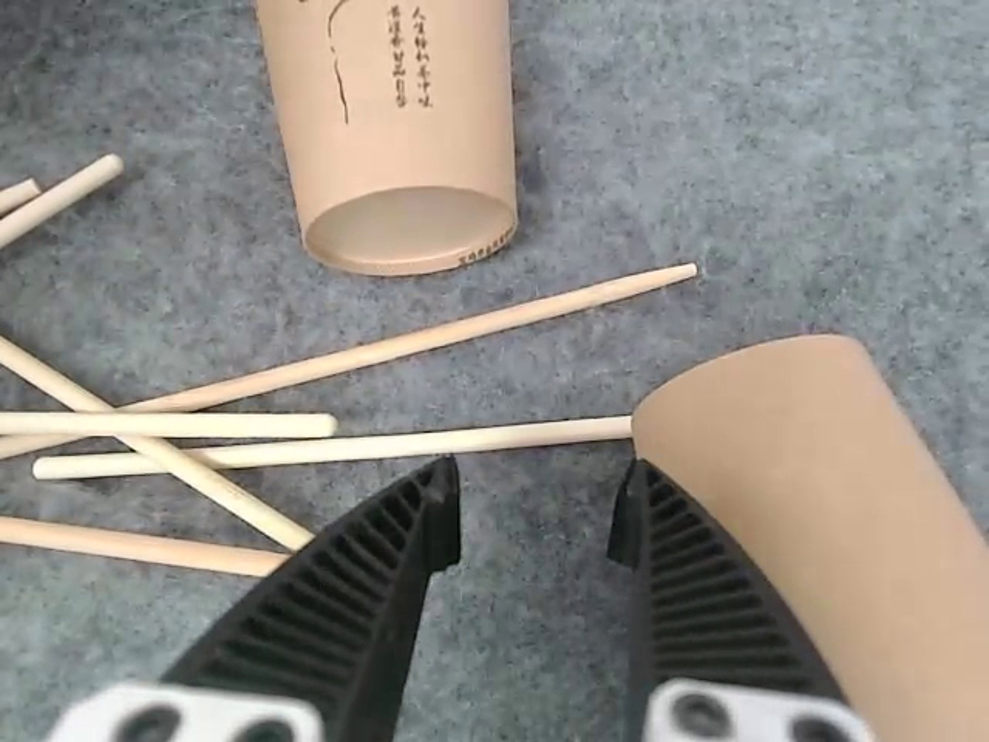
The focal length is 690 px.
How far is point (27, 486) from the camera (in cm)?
17.2
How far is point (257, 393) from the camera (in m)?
0.181
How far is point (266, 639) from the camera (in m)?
0.086
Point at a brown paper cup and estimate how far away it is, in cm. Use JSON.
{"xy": [393, 88], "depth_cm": 15.0}
